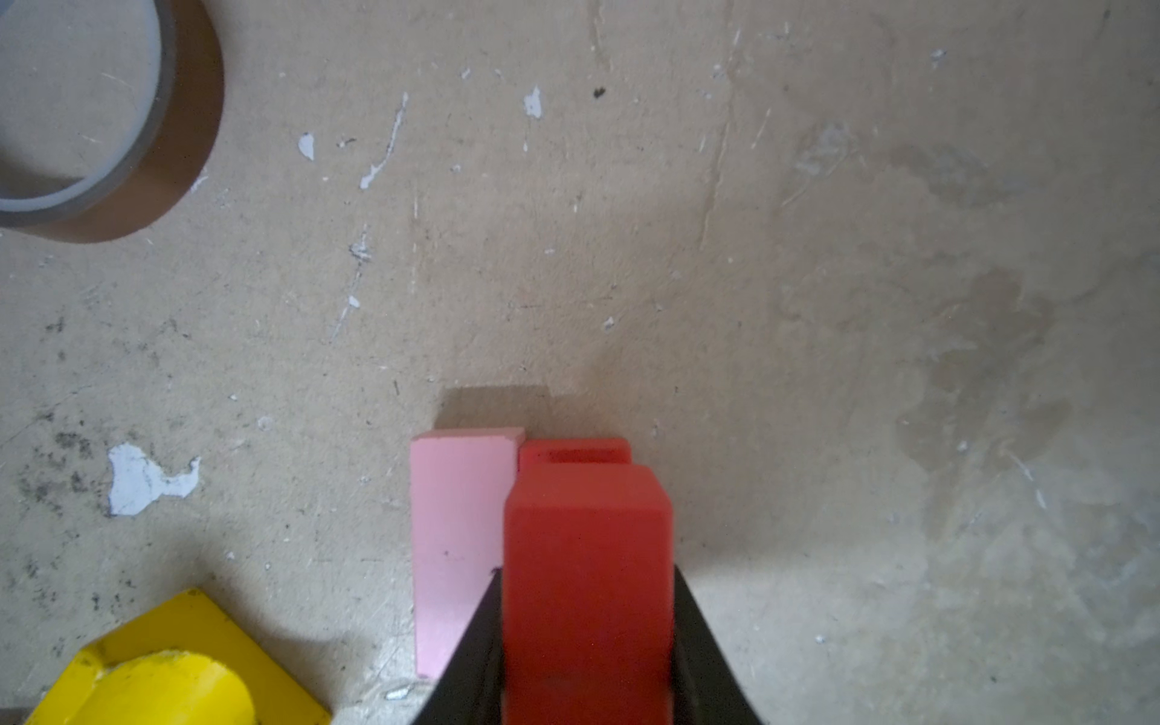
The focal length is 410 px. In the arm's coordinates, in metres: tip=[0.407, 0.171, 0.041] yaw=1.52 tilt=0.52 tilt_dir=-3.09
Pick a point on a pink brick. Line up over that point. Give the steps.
Pink brick: at (460, 533)
Where the gripper would land: (574, 593)
Offset right in the image ≈ -0.030 m
Offset up in the image ≈ 0.008 m
Image right, in the arm's axes = (cos(yaw), sin(yaw)) = (cos(1.52), sin(1.52)) = (0.051, 0.999)
Image up, in the arm's axes = (-sin(yaw), cos(yaw)) = (-0.999, 0.051)
Move = offset right * image right + offset up * image up = -0.030 * (0.051, 0.999) + 0.008 * (-0.999, 0.051) = (-0.010, -0.030) m
Goal = tip + move = (0.407, 0.171) + (-0.010, -0.030) = (0.397, 0.141) m
Distance to move = sqrt((-0.010)^2 + (-0.030)^2) = 0.032 m
Lined up before the move (within 0.02 m)? 0.032 >= 0.02, so no
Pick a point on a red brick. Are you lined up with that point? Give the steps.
Red brick: at (587, 533)
Where the gripper would land: (574, 593)
Offset right in the image ≈ 0.004 m
Offset up in the image ≈ 0.021 m
Image right, in the arm's axes = (cos(yaw), sin(yaw)) = (cos(1.52), sin(1.52)) = (0.051, 0.999)
Image up, in the arm's axes = (-sin(yaw), cos(yaw)) = (-0.999, 0.051)
Move = offset right * image right + offset up * image up = 0.004 * (0.051, 0.999) + 0.021 * (-0.999, 0.051) = (-0.021, 0.005) m
Goal = tip + move = (0.407, 0.171) + (-0.021, 0.005) = (0.386, 0.176) m
Distance to move = sqrt((-0.021)^2 + 0.005^2) = 0.022 m
Lined up (within 0.02 m)? 0.022 >= 0.02, so no
